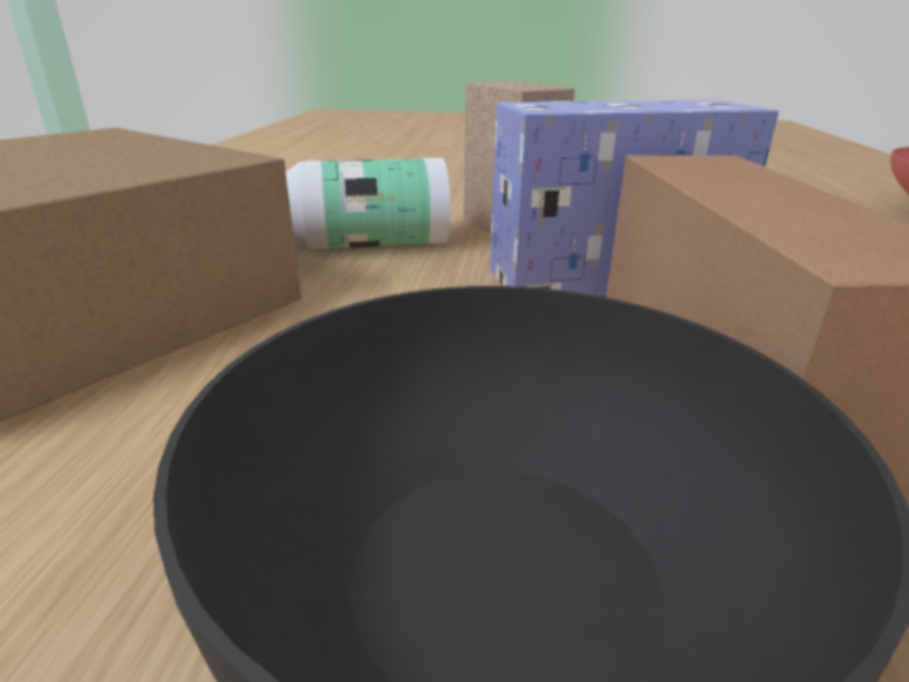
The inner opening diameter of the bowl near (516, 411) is 17.1 cm.
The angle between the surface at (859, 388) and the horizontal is 90°.
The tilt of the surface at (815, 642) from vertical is 26°.
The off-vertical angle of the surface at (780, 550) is 38°.
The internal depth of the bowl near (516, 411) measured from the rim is 6.1 cm.
